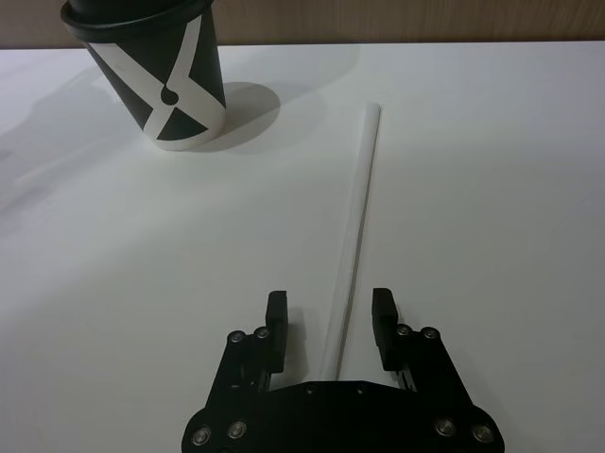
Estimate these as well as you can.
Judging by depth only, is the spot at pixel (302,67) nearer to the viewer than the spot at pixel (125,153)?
No.
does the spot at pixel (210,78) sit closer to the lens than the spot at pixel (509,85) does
Yes.
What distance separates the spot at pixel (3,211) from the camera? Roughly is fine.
253 mm.
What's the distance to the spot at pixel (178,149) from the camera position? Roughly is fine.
275 mm.
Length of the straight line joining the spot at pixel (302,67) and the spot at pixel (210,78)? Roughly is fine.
118 mm.
